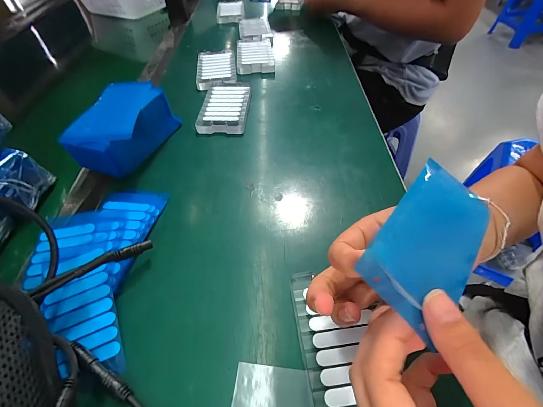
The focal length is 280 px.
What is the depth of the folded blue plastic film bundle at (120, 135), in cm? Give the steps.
Edge pixels: (82, 167), (160, 88)
True span: about 13.8 cm
Apparent span = sqrt((160 - 82)^2 + (167 - 88)^2) = 111 px
Depth = focal length * true span / apparent span = 280 * 13.8 / 111 = 34.8 cm
